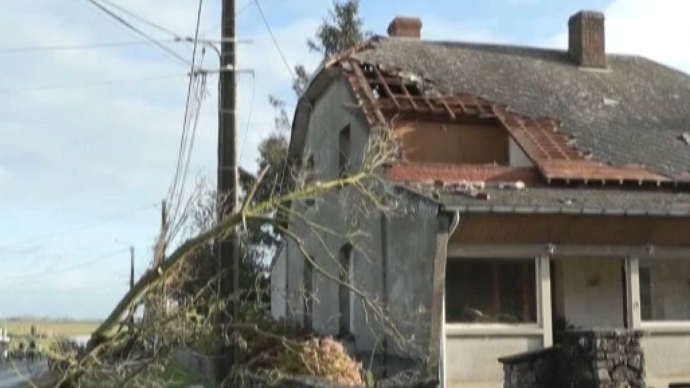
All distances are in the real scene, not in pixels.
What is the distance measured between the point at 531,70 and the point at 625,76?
2.58 meters

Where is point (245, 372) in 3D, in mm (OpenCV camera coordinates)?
(-1334, 2403, 14096)

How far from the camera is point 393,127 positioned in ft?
59.4

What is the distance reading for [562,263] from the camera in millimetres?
17477

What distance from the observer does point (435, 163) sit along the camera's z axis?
18.4 meters

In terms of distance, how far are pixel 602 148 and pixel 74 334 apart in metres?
11.1

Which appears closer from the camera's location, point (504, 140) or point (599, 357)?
point (599, 357)

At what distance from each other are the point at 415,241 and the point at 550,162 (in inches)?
130

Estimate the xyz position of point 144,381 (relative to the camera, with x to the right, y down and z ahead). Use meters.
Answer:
(-2.12, 1.99, 11.14)

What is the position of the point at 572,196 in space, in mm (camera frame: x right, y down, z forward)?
(3574, 37, 16590)

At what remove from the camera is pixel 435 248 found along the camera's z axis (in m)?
14.9

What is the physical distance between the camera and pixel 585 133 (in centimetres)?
1975

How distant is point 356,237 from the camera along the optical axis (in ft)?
59.9

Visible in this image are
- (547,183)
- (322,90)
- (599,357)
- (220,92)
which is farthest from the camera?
(322,90)

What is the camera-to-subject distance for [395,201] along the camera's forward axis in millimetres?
16253

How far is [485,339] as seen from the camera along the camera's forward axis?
15.7m

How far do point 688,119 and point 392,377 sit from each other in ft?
36.0

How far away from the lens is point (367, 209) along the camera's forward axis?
1689 centimetres

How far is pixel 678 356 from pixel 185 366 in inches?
645

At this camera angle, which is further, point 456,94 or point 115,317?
point 456,94

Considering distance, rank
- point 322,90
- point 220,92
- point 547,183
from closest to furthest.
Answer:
1. point 220,92
2. point 547,183
3. point 322,90

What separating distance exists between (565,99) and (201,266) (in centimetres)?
985

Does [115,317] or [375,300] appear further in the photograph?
[375,300]
